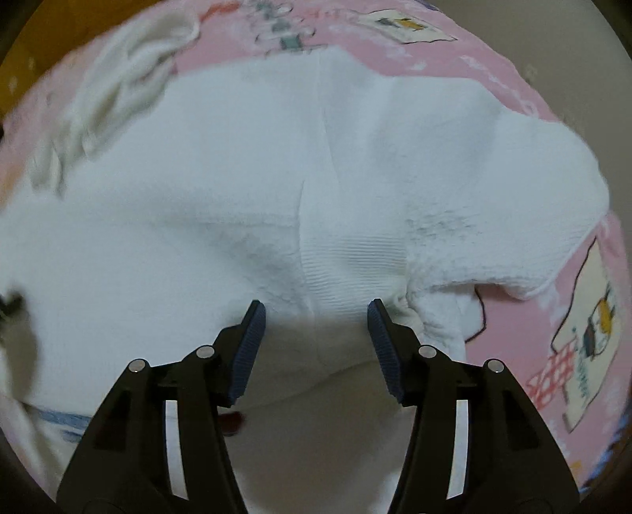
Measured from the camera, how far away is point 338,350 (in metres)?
0.129

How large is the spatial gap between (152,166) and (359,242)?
0.169 m

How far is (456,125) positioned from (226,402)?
0.799 feet

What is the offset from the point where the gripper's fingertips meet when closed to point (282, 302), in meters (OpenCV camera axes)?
(-0.021, -0.005, 0.005)

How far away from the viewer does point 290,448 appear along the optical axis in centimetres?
10.7

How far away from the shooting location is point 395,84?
19.1 cm

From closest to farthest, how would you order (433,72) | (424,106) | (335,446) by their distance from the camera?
(335,446)
(424,106)
(433,72)

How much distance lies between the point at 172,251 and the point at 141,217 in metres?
0.042

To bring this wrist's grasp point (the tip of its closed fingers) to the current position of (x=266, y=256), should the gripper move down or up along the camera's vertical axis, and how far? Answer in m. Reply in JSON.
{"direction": "up", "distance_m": 0.031}

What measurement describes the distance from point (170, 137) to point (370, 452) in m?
0.274

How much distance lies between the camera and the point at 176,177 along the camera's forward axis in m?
0.151

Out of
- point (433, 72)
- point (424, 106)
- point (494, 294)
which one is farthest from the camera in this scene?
point (433, 72)

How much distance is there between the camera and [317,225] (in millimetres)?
142

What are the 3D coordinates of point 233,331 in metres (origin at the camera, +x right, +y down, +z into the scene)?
(-0.035, 0.035, 0.092)

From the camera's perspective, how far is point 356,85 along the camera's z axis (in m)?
0.187

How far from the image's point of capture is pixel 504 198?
160mm

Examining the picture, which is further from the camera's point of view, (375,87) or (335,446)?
(375,87)

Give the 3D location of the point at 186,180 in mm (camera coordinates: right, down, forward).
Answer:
(-93, -47, 150)

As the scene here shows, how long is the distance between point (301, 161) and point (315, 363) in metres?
0.129

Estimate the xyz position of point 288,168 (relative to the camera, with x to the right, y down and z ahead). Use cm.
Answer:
(-1.9, -5.3, 15.6)

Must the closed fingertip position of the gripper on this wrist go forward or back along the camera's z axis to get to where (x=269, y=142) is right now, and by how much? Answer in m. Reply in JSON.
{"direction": "forward", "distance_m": 0.035}

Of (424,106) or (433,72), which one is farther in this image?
(433,72)

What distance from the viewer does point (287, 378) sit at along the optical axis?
0.410ft

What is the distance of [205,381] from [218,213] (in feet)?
0.347

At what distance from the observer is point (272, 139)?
0.542 feet

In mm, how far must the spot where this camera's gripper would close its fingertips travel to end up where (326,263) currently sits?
29

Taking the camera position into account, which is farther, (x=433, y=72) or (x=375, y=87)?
(x=433, y=72)
